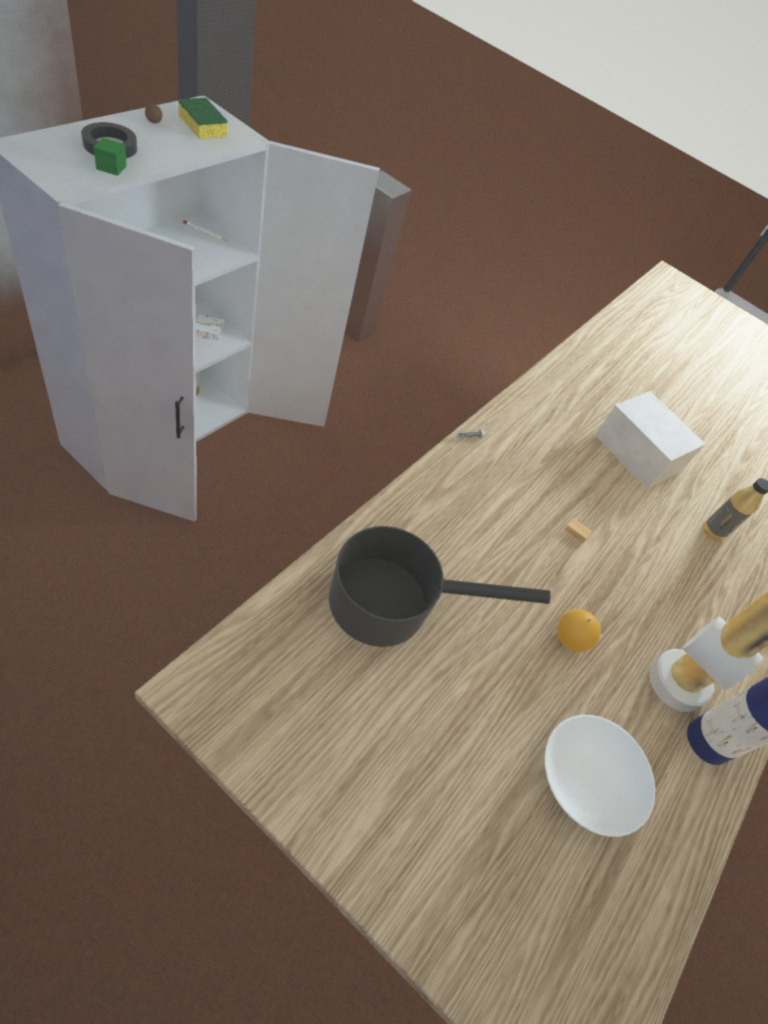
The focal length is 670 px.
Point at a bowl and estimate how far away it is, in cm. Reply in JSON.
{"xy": [600, 775], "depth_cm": 100.5}
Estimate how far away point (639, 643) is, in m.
1.167
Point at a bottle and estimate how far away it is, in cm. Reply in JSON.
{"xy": [735, 510], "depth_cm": 128.9}
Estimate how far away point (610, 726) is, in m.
1.018
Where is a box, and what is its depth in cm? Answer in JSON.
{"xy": [648, 439], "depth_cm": 135.6}
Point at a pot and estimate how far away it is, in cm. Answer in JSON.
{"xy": [398, 586], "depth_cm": 112.3}
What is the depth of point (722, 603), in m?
1.263
